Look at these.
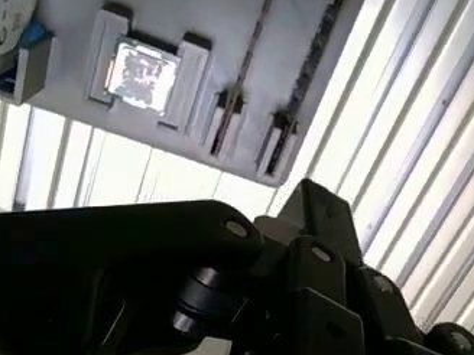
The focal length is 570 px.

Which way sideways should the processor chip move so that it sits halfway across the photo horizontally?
right
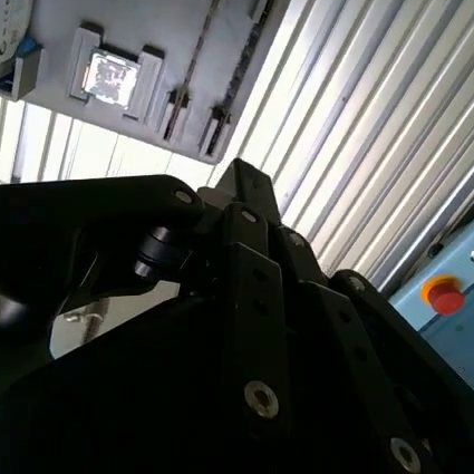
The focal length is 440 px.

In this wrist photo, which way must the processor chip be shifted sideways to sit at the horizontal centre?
right
